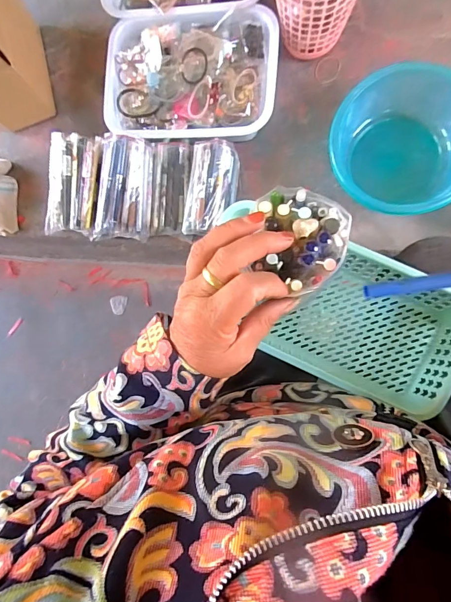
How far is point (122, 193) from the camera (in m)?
0.622
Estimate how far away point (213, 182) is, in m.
0.608
